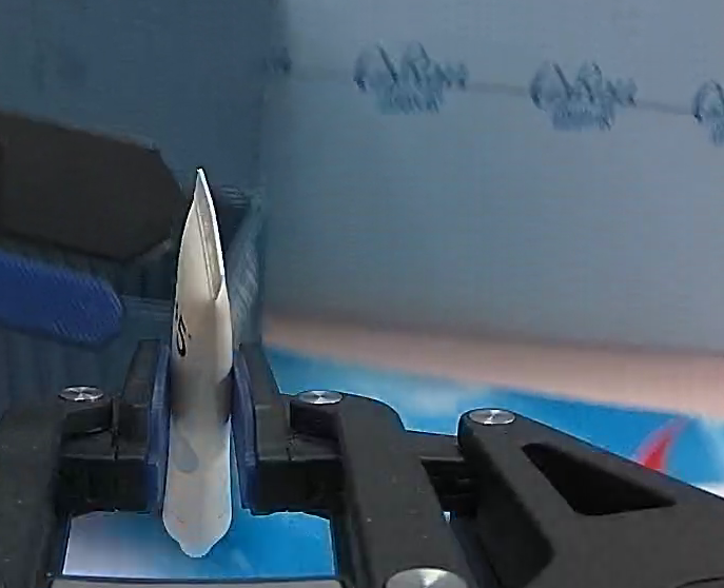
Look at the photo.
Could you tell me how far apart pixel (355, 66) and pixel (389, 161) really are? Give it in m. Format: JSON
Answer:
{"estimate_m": 0.050}
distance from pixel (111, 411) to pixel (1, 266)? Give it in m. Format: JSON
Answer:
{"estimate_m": 0.102}
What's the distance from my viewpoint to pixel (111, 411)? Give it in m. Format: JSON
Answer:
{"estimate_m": 0.097}
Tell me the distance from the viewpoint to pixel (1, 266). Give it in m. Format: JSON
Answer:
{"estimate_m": 0.179}
